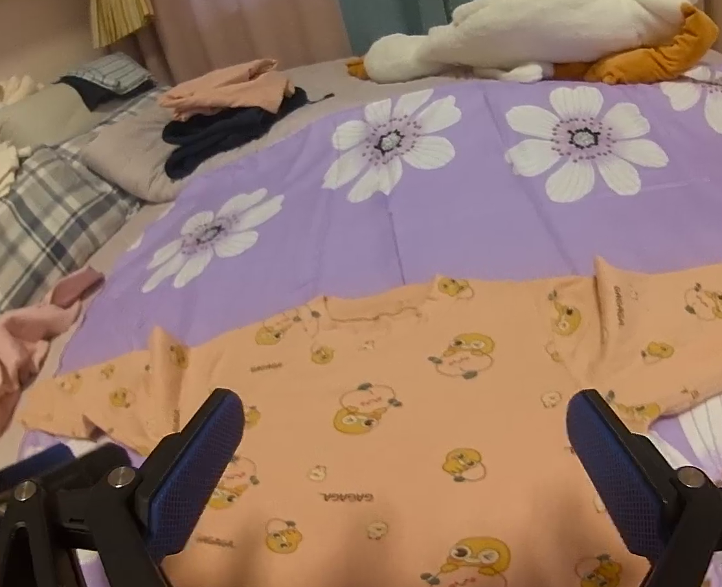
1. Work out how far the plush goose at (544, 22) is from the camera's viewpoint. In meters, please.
0.492m.
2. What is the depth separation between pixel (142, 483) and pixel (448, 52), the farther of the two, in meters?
0.629m.
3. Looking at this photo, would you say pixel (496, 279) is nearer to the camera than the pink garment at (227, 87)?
Yes.
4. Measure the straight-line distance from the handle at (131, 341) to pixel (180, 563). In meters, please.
Not in frame.
